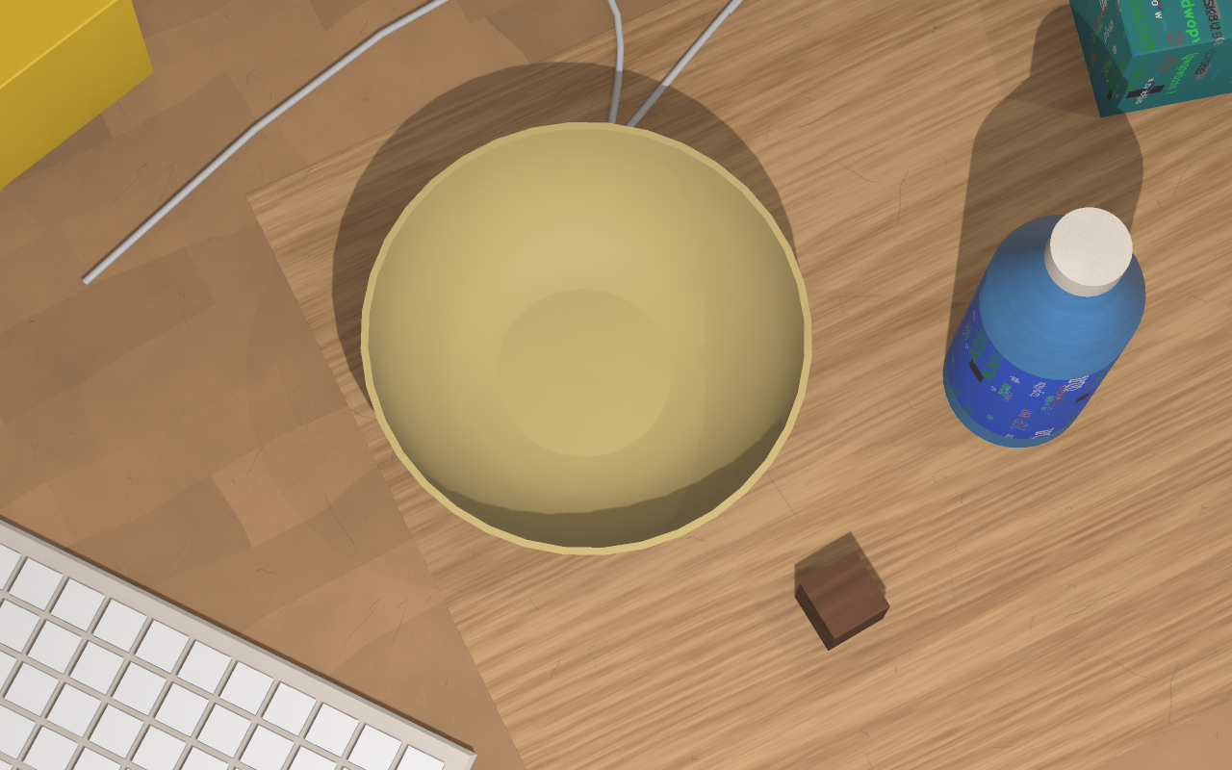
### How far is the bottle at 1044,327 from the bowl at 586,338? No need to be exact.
Close to 0.2 meters.

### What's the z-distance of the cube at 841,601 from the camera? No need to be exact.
Looks like 1.2 meters.

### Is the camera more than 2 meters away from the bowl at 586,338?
no

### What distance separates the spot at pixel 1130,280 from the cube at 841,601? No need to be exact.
Roughly 0.2 meters in a straight line.

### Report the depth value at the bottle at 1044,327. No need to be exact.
Approximately 1.1 meters.

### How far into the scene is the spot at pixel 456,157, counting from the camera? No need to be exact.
1.3 meters, roughly.

